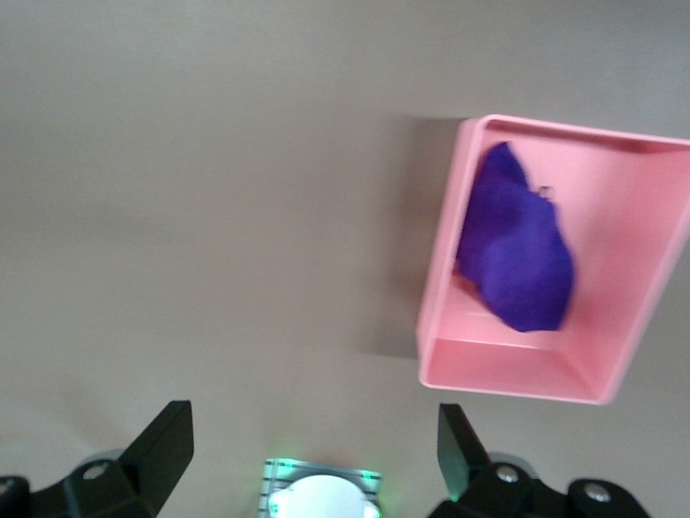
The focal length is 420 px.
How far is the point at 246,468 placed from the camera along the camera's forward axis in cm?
70.4

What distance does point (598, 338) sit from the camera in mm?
539

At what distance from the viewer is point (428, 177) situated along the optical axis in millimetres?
513

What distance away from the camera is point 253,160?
0.504 m

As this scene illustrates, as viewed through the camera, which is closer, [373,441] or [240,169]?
[240,169]

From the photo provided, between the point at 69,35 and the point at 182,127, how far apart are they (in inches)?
5.84

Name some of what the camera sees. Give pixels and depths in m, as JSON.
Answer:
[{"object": "cloth", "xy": [516, 258], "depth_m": 0.518}, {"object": "bin", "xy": [435, 302], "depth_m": 0.486}]

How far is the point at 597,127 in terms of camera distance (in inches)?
19.21

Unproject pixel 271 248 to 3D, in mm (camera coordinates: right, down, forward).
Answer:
(-101, -16, 549)

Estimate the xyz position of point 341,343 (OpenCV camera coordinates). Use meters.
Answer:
(-0.009, 0.120, 0.606)

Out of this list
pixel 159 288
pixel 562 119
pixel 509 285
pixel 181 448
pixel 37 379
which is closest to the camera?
pixel 181 448

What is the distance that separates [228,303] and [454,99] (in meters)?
0.393

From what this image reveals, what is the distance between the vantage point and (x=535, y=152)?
500 millimetres

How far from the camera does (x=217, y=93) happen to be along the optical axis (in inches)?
18.74

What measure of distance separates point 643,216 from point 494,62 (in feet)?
0.819

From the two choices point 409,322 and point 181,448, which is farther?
point 409,322

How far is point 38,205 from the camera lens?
52.9 centimetres

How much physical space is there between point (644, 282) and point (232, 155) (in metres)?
0.501
